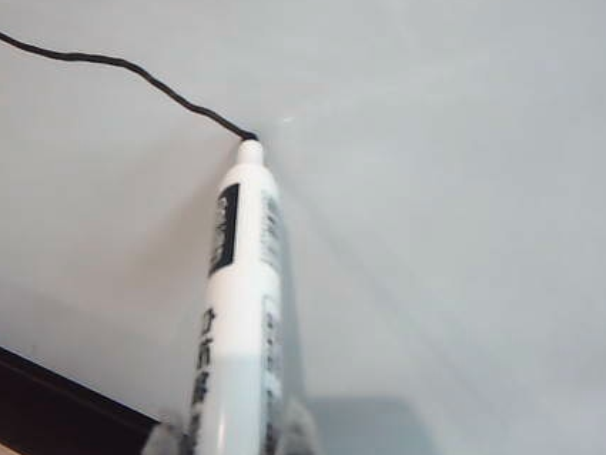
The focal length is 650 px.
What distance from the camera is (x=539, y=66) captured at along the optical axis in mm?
137

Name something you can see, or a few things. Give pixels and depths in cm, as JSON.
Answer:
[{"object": "pen", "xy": [243, 273], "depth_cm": 12.3}]

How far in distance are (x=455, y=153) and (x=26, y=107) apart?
0.141m

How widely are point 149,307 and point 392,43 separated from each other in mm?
143

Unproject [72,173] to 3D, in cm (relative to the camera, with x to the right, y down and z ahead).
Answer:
(-7.9, -1.8, 21.9)

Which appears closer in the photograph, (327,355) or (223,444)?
(223,444)

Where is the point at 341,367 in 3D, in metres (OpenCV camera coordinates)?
(0.013, 0.045, 0.216)

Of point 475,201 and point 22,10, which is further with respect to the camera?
point 22,10

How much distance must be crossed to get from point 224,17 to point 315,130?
37mm

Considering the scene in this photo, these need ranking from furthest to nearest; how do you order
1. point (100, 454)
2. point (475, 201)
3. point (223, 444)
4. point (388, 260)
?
point (100, 454)
point (388, 260)
point (475, 201)
point (223, 444)

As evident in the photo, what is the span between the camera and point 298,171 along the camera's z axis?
17.9 centimetres

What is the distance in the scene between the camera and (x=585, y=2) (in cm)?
12.7

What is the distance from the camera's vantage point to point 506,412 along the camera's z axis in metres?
0.196

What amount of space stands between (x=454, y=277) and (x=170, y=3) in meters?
0.105

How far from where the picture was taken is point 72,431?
0.927 ft

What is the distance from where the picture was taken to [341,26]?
150 millimetres

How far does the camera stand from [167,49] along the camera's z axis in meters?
0.175

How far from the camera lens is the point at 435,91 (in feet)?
0.491
